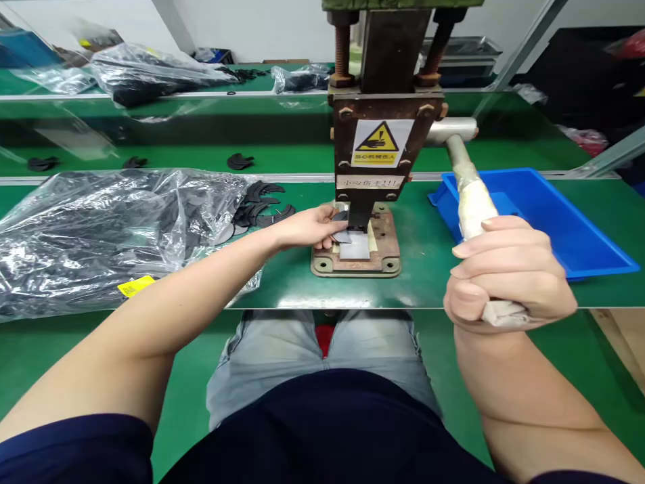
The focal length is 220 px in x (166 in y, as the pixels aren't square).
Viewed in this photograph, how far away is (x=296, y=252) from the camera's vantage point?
44.4cm

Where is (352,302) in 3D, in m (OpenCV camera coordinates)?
(0.052, 0.141, 0.380)

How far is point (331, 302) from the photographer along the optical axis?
0.379 m

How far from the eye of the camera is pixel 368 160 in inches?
8.02

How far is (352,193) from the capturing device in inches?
10.36

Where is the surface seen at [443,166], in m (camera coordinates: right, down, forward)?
(0.541, -0.448, 0.940)

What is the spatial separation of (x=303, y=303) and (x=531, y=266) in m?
0.321

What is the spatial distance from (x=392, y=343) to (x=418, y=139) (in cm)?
51.2

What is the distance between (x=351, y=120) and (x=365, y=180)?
0.272 feet

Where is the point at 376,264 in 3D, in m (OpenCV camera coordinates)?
(0.095, 0.054, 0.377)

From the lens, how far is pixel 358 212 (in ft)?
1.022

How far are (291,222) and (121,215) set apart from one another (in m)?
0.426

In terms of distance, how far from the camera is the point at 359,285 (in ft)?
1.298

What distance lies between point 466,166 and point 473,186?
3.2 cm

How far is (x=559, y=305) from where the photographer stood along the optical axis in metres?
0.122

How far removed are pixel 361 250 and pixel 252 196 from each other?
331 millimetres

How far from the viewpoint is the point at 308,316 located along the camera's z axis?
579 mm

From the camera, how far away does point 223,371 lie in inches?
17.07
